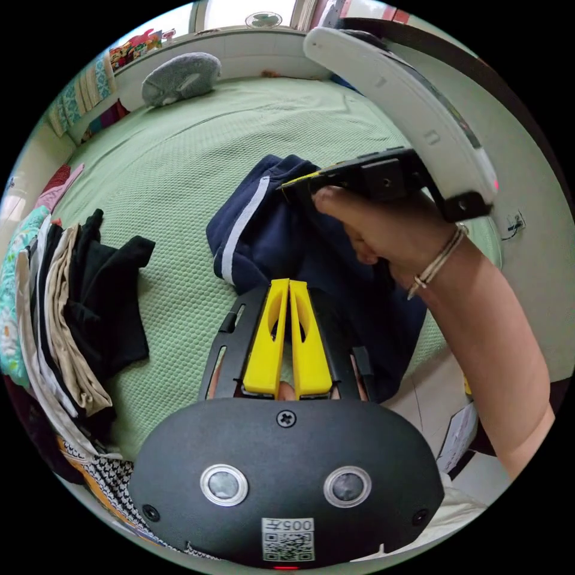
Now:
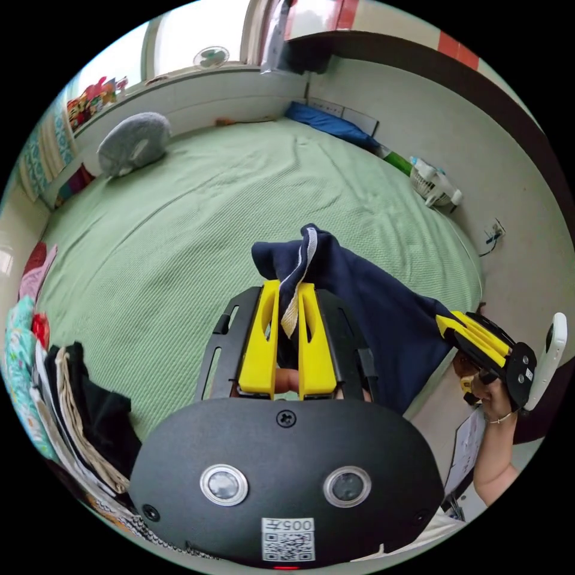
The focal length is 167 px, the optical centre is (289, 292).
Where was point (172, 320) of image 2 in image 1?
[232, 179]
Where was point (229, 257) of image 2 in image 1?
[296, 146]
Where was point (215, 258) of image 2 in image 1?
[282, 144]
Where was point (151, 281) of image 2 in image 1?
[211, 153]
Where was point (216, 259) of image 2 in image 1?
[283, 145]
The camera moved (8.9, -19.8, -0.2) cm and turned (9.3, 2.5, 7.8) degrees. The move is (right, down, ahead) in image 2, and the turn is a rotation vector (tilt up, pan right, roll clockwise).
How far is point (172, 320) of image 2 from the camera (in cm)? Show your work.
Same point in image 1: (232, 179)
Lens distortion: too large to triangulate
Depth ≈ 27.9 cm
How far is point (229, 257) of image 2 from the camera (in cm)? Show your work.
Same point in image 1: (296, 146)
Lens distortion: too large to triangulate
Depth ≈ 34.1 cm
